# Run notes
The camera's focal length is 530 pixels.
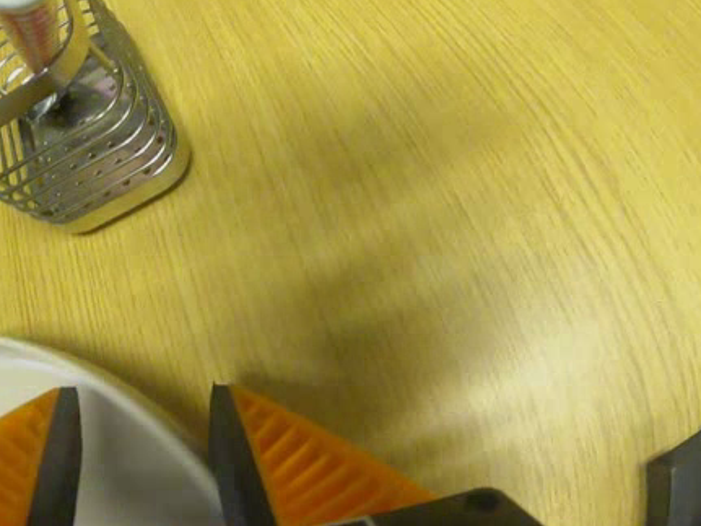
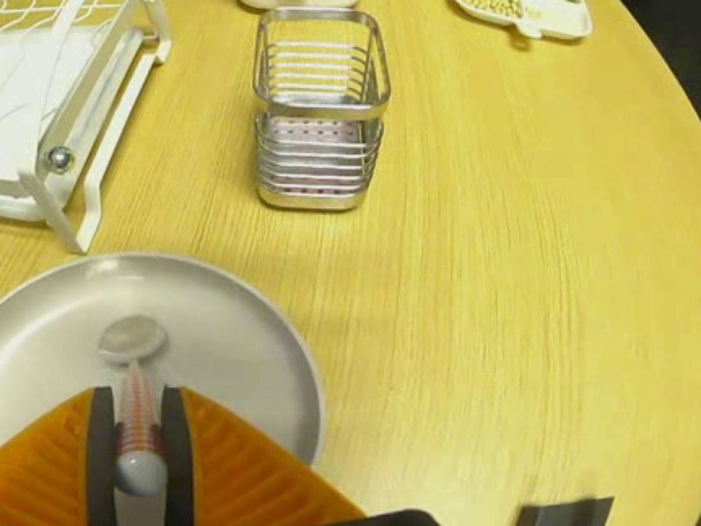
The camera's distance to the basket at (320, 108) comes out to 25cm.
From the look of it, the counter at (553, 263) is 31cm from the camera.
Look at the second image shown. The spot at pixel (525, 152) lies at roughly 36cm from the camera.
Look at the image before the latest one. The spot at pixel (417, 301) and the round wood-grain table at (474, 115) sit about 8cm from each other.
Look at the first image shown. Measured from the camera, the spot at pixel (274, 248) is 18cm away.
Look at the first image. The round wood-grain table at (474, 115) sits 18cm from the camera.
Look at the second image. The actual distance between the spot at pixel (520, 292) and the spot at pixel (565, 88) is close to 22cm.
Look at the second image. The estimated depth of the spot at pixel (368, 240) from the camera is 30cm.
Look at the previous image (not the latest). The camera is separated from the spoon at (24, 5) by 6cm.
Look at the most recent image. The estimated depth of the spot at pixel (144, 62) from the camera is 36cm.
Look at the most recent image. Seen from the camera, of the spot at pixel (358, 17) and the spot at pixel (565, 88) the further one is the spot at pixel (565, 88).
